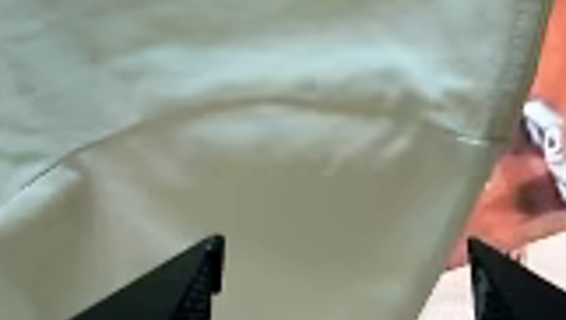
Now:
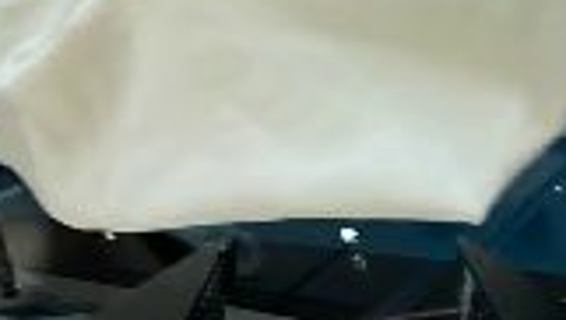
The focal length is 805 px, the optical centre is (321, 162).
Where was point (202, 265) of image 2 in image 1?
on the gripper
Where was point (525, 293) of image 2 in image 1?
on the gripper
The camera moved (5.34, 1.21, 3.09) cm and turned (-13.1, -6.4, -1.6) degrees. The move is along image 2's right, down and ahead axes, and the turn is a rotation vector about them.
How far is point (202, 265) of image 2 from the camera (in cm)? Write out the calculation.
Match in image 1: it moves with the camera, so can't triangulate
Depth by eye ≈ 14.8 cm
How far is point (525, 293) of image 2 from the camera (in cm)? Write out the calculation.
Match in image 1: it moves with the camera, so can't triangulate
Depth by eye ≈ 13.6 cm
